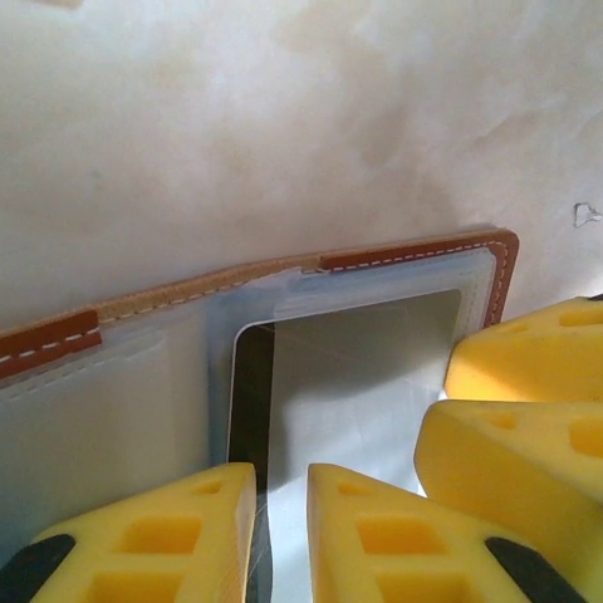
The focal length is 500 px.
how far to the wallet seen at <19, 430> from the fingertips
Report lengths in cm. Leave out the unit. -> 4.7
